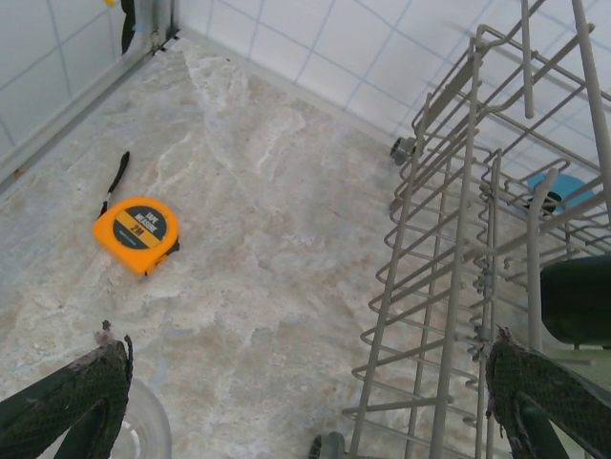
Which is at less depth: the orange tape measure seen at (136, 232) or point (448, 177)?
The orange tape measure seen at (136, 232).

Find the difference in distance from the camera, point (425, 229) versus point (322, 291). [mm]
Roughly 68 mm.

Roughly how far is the orange tape measure seen at (136, 232) from point (185, 421) in the actual scene, in mm?
Roughly 148 mm.

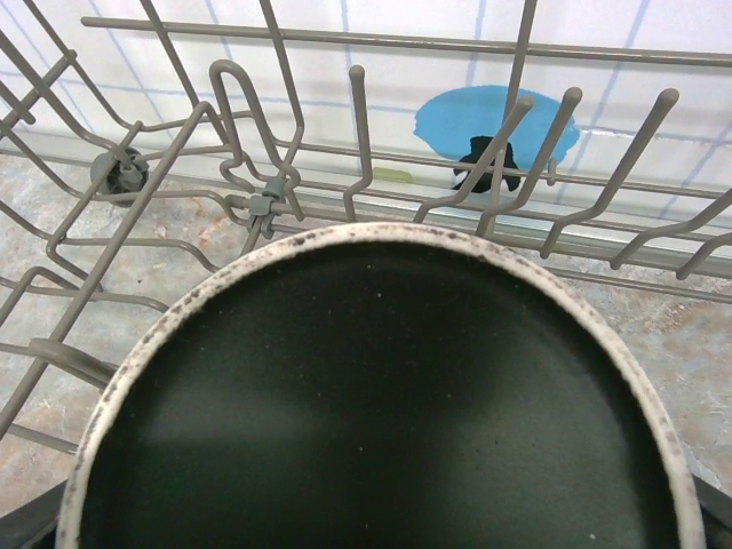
Which is at less depth: the black mug seen at (388, 388) or point (512, 94)?
The black mug seen at (388, 388).

Find the difference in distance from the camera, point (365, 203) versus point (553, 383). [mm]
Roughly 207 mm.

Roughly how far is point (553, 383) from the black mug seen at (388, 388) in the actual scene, in mm?
Roughly 24 mm.

